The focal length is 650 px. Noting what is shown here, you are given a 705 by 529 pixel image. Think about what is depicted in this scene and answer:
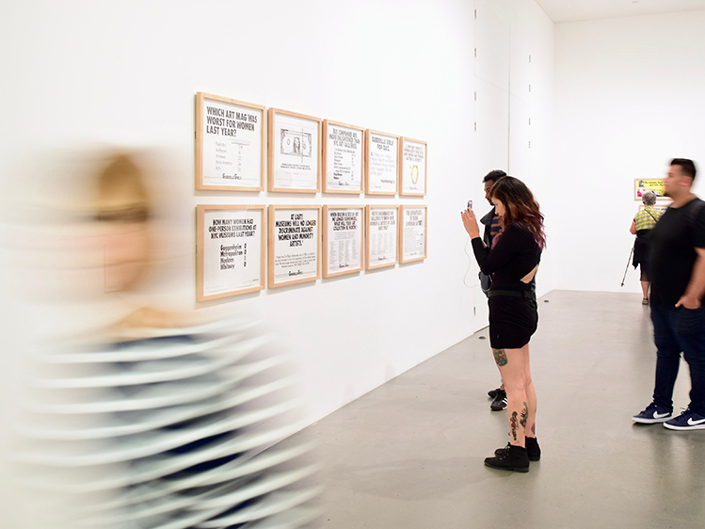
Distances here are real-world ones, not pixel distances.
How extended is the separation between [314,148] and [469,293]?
335cm

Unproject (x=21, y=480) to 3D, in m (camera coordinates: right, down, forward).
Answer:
(-0.45, 0.29, 0.87)

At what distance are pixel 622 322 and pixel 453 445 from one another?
4.84 m

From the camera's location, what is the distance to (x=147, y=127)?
2.75 metres

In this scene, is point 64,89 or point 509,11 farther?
point 509,11

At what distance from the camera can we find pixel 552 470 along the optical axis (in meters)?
3.29

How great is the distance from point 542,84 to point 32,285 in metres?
9.24

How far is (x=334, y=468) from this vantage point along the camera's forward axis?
3299mm

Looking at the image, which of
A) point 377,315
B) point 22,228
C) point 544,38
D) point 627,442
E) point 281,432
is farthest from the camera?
point 544,38

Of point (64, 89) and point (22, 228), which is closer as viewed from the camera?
point (22, 228)

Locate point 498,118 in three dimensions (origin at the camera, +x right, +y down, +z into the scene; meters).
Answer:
(1.74, -1.74, 7.68)

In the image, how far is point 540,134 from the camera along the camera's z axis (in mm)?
10062

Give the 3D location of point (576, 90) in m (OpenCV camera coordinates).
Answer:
(3.76, -2.91, 10.83)

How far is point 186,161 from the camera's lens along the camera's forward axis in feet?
9.75

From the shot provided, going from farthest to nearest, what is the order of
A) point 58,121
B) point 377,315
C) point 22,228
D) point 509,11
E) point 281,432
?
point 509,11 → point 377,315 → point 58,121 → point 22,228 → point 281,432

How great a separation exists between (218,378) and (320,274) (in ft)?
10.2

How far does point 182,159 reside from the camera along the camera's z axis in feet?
9.48

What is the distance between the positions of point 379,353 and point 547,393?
124cm

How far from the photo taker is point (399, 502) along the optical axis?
116 inches

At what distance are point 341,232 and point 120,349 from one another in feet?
11.2

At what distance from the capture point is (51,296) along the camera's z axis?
193 centimetres

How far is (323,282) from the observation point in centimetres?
406

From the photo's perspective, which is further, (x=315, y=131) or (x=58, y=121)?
(x=315, y=131)
